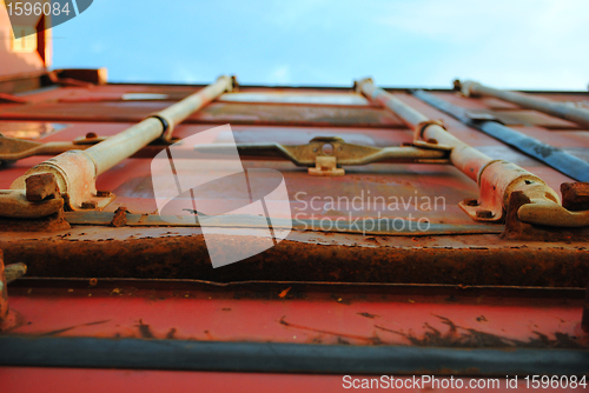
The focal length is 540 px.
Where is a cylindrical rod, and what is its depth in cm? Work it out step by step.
Position in the image: (152, 127)
Edges: (94, 161), (231, 80)
Size in pixels = √((231 − 94)² + (161 − 80)²) = 159 px
Real size ≈ 27.3 cm
Depth = focal length × real size / size in pixels = 540 × 27.3 / 159 = 92.7 cm
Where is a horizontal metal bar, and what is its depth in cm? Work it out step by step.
Position in the image: (298, 225)
Edges: (65, 214), (503, 228)
Size in pixels = √((503 − 65)² + (228 − 214)²) = 438 px
Real size ≈ 51.8 cm
Depth = focal length × real size / size in pixels = 540 × 51.8 / 438 = 63.9 cm
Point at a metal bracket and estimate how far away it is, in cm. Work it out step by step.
Position in the image: (336, 153)
Edges: (194, 148), (447, 155)
Size in pixels = √((447 − 194)² + (155 − 148)²) = 253 px
Real size ≈ 43.0 cm
Depth = focal length × real size / size in pixels = 540 × 43.0 / 253 = 91.8 cm
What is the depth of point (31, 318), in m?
0.53
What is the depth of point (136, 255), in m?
0.57
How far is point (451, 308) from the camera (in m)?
0.56
